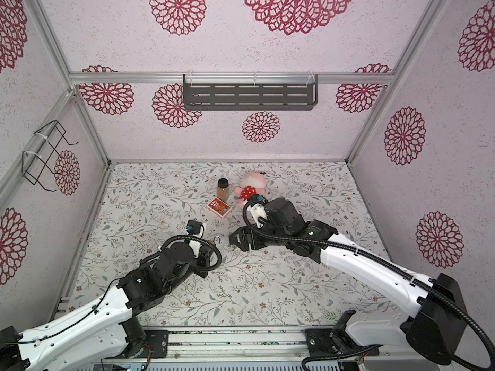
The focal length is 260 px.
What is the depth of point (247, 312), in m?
0.813
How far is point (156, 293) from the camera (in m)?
0.541
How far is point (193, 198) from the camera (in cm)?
110.1
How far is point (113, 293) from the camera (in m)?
0.520
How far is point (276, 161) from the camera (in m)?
1.255
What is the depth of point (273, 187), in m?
1.142
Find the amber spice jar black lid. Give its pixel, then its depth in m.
(223, 187), 1.023 m
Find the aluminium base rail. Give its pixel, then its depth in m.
(255, 346), 0.757 m
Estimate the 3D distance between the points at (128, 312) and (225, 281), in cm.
42.0
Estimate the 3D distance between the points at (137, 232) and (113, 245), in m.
0.096
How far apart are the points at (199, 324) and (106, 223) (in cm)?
52.1
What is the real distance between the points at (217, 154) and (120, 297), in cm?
85.5
